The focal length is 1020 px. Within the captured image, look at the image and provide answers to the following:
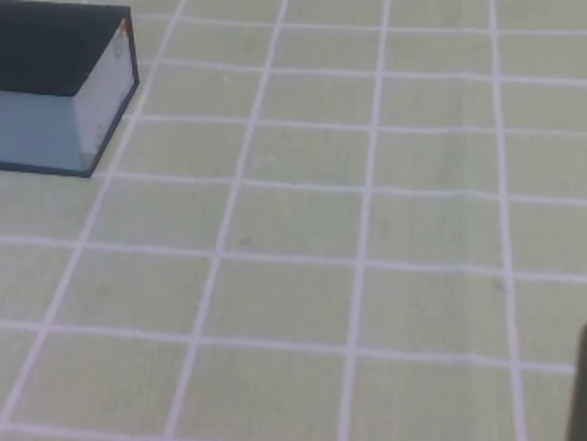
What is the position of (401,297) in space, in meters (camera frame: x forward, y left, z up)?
(0.337, -0.035, -0.025)

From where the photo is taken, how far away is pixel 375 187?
381 millimetres

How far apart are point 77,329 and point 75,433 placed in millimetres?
41

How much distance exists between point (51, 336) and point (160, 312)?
0.115 ft

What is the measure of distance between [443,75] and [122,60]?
13.7 cm

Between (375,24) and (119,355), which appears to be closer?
(119,355)

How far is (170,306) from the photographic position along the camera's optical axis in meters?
0.33

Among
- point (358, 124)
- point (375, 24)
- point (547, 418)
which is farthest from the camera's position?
point (375, 24)

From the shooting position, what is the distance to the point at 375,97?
42.8 centimetres

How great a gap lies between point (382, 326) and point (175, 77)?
6.55 inches

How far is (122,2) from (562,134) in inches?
8.57

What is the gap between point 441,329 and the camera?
32.6 cm

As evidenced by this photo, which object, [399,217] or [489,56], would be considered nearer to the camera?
[399,217]

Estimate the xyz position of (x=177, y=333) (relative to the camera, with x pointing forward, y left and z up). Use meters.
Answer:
(0.323, 0.037, -0.036)

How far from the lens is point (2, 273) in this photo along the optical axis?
0.34 metres

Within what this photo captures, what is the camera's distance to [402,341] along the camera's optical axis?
322 mm

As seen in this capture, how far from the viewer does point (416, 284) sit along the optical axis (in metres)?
0.34

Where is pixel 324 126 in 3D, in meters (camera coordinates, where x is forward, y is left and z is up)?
(0.411, -0.013, 0.038)

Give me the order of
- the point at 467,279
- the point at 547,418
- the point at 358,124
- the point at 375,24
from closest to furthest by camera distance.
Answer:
1. the point at 547,418
2. the point at 467,279
3. the point at 358,124
4. the point at 375,24

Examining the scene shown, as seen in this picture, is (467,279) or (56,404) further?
(467,279)

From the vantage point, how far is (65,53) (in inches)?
14.98

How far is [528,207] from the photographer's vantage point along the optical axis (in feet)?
1.23

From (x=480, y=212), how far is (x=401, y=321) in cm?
6.4
